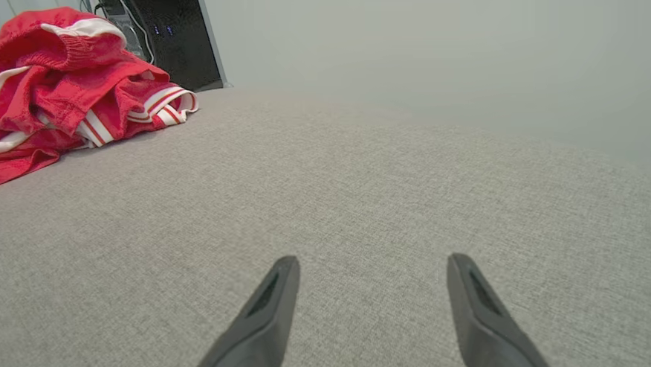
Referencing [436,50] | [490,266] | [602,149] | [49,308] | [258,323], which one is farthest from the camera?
[436,50]

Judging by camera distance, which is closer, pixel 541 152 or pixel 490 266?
pixel 490 266

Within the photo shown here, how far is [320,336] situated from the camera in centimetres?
15.3

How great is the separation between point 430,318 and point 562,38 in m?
0.515

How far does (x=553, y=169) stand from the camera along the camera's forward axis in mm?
254

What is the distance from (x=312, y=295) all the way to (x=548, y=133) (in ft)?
1.765

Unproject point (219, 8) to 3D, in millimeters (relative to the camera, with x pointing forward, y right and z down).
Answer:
(933, -241, -399)

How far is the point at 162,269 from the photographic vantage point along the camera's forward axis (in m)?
0.209

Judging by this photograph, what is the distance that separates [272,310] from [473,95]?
2.024ft

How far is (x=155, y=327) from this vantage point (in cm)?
17.5

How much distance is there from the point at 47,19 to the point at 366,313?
0.412m

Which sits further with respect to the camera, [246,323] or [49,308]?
[49,308]

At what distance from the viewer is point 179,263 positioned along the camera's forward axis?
0.211m

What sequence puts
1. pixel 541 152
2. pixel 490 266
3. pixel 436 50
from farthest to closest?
pixel 436 50 > pixel 541 152 > pixel 490 266

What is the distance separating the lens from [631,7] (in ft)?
1.425

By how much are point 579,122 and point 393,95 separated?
325 mm

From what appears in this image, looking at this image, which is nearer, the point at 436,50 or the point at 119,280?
the point at 119,280

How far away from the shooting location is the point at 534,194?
223mm

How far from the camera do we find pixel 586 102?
0.505 m

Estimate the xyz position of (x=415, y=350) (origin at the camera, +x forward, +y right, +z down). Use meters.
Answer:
(0.139, 0.036, 0.067)

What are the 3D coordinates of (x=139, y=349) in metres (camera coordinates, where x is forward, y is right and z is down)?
(0.166, -0.084, 0.075)

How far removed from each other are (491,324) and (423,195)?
0.546 ft

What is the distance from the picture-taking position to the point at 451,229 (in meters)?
0.201
